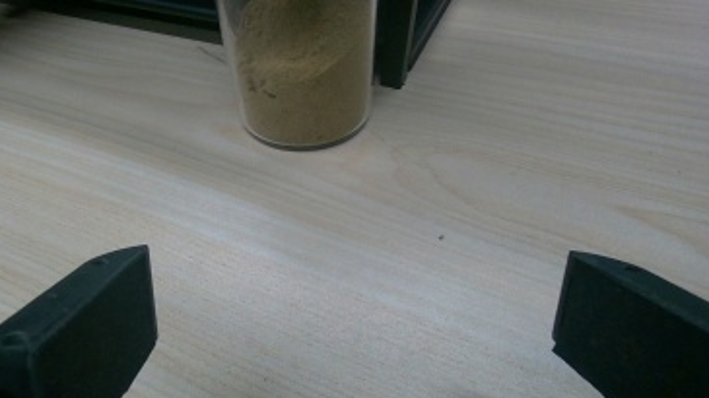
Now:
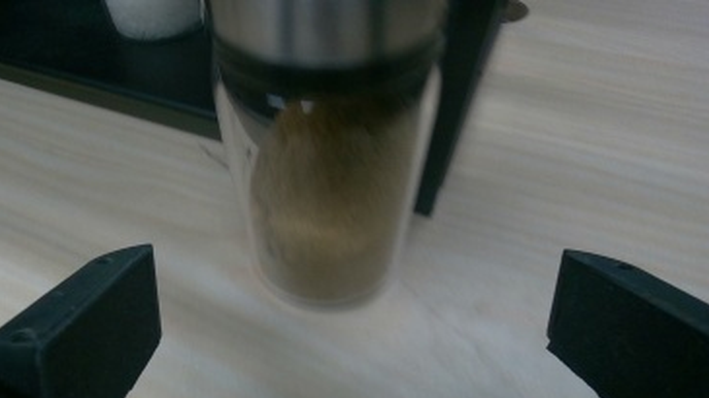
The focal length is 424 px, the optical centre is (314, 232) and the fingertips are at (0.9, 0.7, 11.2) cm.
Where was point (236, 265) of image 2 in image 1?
[226, 124]
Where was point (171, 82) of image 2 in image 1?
out of view
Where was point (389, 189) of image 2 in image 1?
[352, 23]
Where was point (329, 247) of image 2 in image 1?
[300, 74]
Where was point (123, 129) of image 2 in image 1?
[129, 37]
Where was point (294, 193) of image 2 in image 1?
[272, 38]
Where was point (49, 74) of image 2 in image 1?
out of view
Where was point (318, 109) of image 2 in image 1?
out of view
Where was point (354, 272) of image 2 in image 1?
[325, 106]
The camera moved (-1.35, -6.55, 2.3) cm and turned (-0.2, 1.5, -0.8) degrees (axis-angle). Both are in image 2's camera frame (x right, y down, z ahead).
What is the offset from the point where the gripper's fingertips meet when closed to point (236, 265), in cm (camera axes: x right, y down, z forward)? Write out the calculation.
Same point in image 1: (226, 124)
Lens distortion: small
Without the rotation = (226, 124) rotated by (0.2, -1.5, 0.8) degrees = (216, 120)
Parallax in y = 120 - 265 = -145 px
Pixels from centre = 120 - 232 = -112 px
Depth = (focal length * move down - pixels from centre * move ahead) / parallax = (424 * (-6.55) - (-112) * 2.3) / (-145) = (-2777.2 - (-257.6)) / (-145) = -2519.6 / (-145) = 17.4 cm
Right of the camera = (x - centre x) * depth / focal length = (236 - 314) * 17.4 / 424 = -3.2 cm
Down from the camera = (y - centre y) * depth / focal length = (265 - 232) * 17.4 / 424 = 1.4 cm
From the fingertips = (right, down, depth) - fingertips = (-3.2, 1.4, 17.4) - (0.9, 0.7, 11.2) = (-4.1, 0.7, 6.2) cm
Would the fingertips close on that exact spot? no
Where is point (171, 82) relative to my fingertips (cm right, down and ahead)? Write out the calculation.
Same point in image 1: out of view, so can't triangulate
Depth by eye ≈ 24.5 cm
Right of the camera = (x - centre x) * depth / focal length = (171 - 314) * 24.5 / 424 = -8.3 cm
Down from the camera = (y - centre y) * depth / focal length = (82 - 232) * 24.5 / 424 = -8.7 cm
From the fingertips = (right, down, depth) - fingertips = (-8.3, -8.7, 24.5) - (0.9, 0.7, 11.2) = (-9.2, -9.4, 13.3) cm
Would the fingertips close on that exact spot? no
